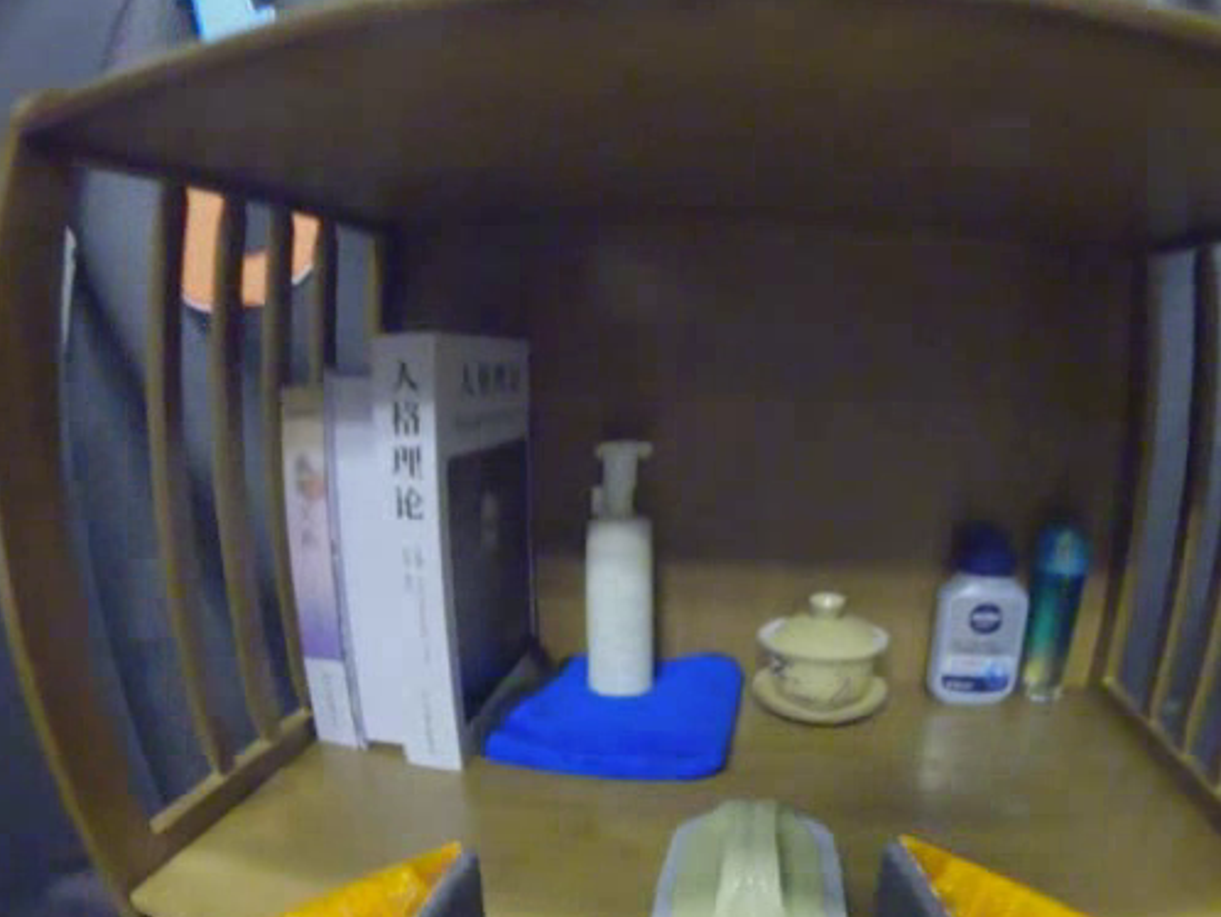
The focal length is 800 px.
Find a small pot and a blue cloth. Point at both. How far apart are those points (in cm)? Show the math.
Small pot: pixel (825, 646), depth ~ 48.4 cm
Blue cloth: pixel (572, 731), depth ~ 44.7 cm
Difference across the image ~ 15.8 cm
Depth difference = 48.4 - 44.7 = 3.7 cm
Total distance = sqrt(difference across the image**2 + depth difference**2) = sqrt(15.8**2 + 3.7**2) = 16.2 cm
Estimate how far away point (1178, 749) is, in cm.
40.5
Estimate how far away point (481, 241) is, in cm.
50.0
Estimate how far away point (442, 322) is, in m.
0.52
